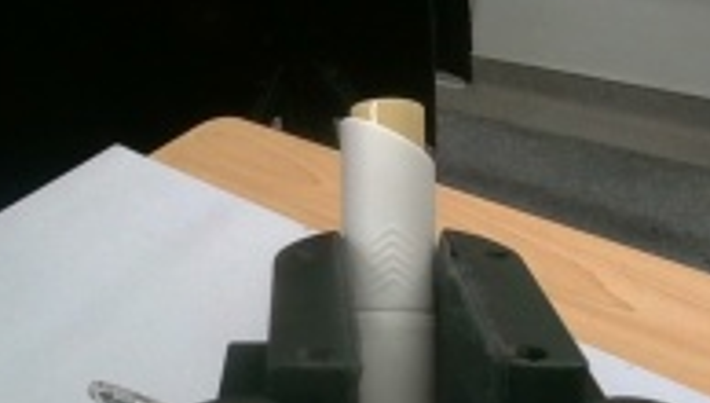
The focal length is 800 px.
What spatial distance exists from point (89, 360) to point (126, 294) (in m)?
0.051

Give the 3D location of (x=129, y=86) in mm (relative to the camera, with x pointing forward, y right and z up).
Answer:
(1167, -331, 168)

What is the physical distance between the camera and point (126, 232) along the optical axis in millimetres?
488

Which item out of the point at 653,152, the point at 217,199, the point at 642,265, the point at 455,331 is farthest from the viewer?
the point at 653,152

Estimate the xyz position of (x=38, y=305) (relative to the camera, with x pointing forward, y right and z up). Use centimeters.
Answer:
(44.0, -17.9, -5.9)

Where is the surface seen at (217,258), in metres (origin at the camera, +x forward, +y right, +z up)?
(0.455, -0.079, -0.033)

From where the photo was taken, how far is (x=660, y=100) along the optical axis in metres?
1.694

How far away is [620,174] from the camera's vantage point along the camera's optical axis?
161.8 centimetres

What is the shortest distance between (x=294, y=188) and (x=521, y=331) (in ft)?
1.537

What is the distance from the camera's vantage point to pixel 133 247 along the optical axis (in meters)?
0.475

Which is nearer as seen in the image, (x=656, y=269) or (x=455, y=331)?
(x=455, y=331)

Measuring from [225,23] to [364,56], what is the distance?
0.270 meters

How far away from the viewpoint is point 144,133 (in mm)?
1211

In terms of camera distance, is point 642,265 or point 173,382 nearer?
point 173,382

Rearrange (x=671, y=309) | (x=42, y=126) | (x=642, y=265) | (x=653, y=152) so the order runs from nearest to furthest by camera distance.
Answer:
1. (x=671, y=309)
2. (x=642, y=265)
3. (x=42, y=126)
4. (x=653, y=152)

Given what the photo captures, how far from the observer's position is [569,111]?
1.821m

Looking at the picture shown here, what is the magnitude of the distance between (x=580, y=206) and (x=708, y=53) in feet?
1.296

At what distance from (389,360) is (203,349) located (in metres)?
0.314

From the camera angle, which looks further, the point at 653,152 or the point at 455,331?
the point at 653,152

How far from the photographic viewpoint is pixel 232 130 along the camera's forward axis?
626 millimetres

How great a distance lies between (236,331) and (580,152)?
140.8cm

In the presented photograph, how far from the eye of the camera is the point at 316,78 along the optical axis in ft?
5.072

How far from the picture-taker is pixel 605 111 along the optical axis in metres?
1.791
